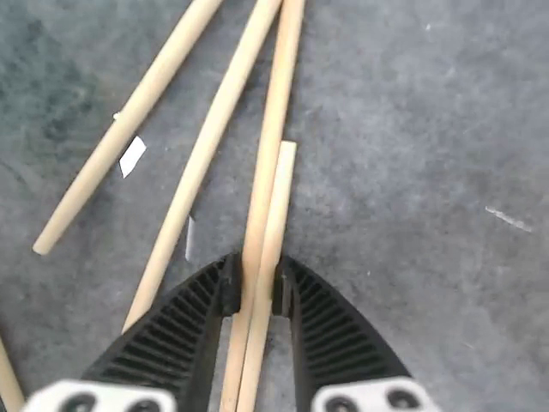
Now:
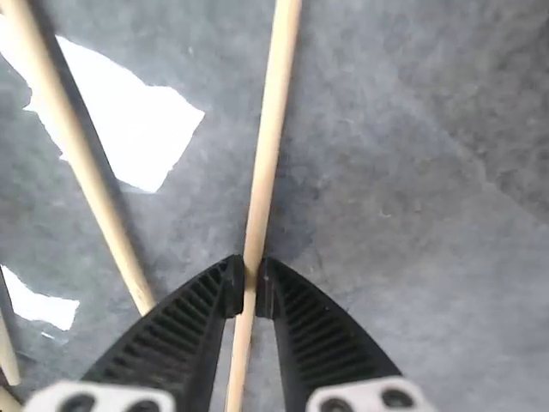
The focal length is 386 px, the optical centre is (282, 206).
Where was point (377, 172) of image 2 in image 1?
[479, 387]
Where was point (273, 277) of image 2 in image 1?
on the gripper
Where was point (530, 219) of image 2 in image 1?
out of view
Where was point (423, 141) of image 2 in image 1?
[521, 371]
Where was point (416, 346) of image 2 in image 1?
out of view
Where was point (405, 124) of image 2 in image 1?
[512, 357]
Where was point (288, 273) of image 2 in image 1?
on the gripper
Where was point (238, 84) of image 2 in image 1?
[394, 302]
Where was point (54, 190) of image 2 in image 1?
hidden
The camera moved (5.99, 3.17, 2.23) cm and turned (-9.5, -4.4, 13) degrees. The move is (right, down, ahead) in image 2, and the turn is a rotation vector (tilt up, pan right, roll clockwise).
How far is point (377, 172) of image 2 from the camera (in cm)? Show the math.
Same point in image 1: (479, 387)
Lens distortion: small
With the camera's turn undone = (479, 387) rotated by (9.5, 4.4, -13) degrees = (535, 270)
Parallax in x = 535 - 377 = 158 px
Pixels from centre = 535 - 282 = 253 px
Depth = (focal length * move right - pixels from centre * move ahead) / parallax = (386 * 5.99 - 253 * 2.23) / 158 = (2312.14 - 564.19) / 158 = 1747.95 / 158 = 11.1 cm
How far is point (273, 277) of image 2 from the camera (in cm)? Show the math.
Same point in image 1: it moves with the camera, so can't triangulate
Estimated depth ≈ 11.0 cm
